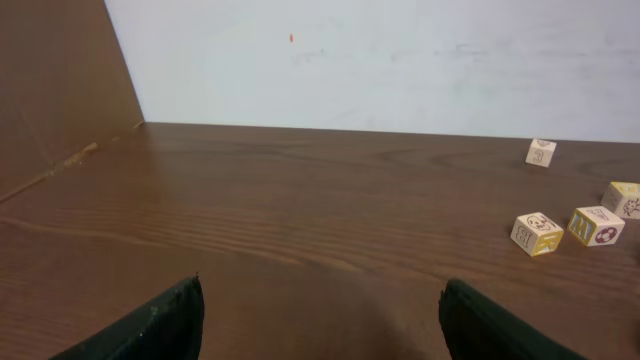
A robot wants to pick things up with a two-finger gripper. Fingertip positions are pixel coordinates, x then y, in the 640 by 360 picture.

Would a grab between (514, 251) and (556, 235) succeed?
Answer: Yes

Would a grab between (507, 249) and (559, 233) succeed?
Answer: Yes

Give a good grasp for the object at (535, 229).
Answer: [[512, 218], [557, 267]]

